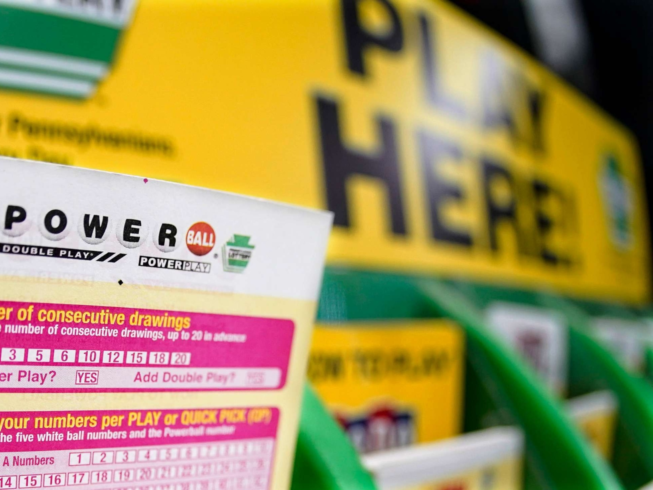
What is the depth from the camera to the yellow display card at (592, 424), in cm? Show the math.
Edge pixels: (566, 402), (611, 458)
True size across the line of sight ~ 2.4 cm
Size in pixels = sqrt((611 - 566)**2 + (458 - 402)**2) = 72 px
Focal length ~ 1740 px
Depth = focal length * true size / size in pixels = 1740 * 2.4 / 72 = 58.0 cm
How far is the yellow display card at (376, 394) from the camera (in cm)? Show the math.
Edge pixels: (308, 377), (463, 377)
True size across the line of sight ~ 4.2 cm
Size in pixels = 463 - 308 = 155 px
Depth = focal length * true size / size in pixels = 1740 * 4.2 / 155 = 47.1 cm
